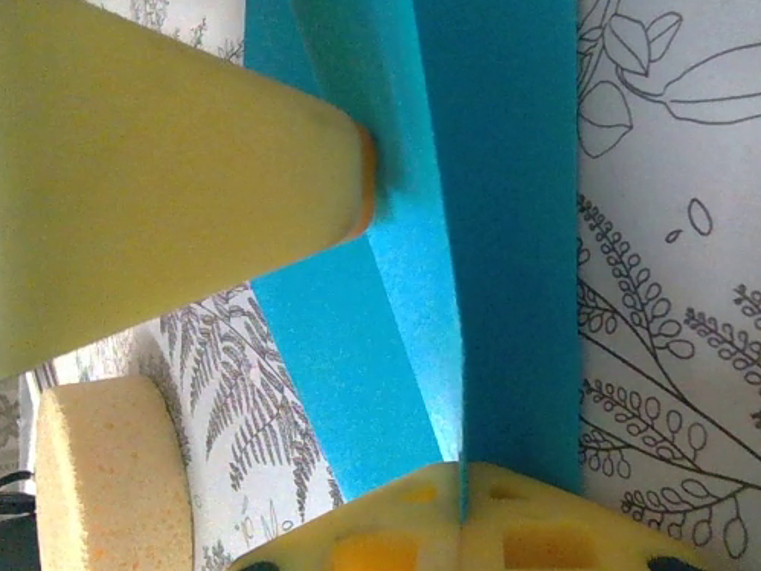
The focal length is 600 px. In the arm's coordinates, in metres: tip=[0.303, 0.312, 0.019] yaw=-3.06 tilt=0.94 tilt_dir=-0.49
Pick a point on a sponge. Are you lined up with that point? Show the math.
Sponge: at (112, 487)
Going straight down, the gripper lands at: (492, 482)
Offset right in the image ~ -0.160 m
Offset up in the image ~ -0.036 m
Image right, in the arm's axes = (cos(yaw), sin(yaw)) = (cos(-3.06), sin(-3.06)) = (-0.997, -0.082)
Image up, in the arm's axes = (-sin(yaw), cos(yaw)) = (0.082, -0.997)
Move = offset right * image right + offset up * image up = -0.160 * (-0.997, -0.082) + (-0.036) * (0.082, -0.997) = (0.157, 0.049) m
Target = tip + move = (0.303, 0.312) + (0.157, 0.049) = (0.460, 0.361) m
Length of the move = sqrt(0.157**2 + 0.049**2) = 0.164 m
Lined up (within 0.02 m)? 0.164 >= 0.02, so no
